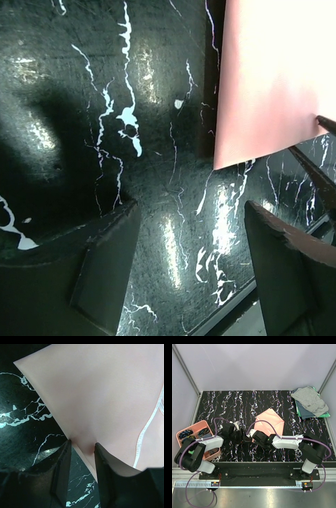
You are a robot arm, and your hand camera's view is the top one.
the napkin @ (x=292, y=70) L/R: Right
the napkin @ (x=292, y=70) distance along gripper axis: 0.094 m
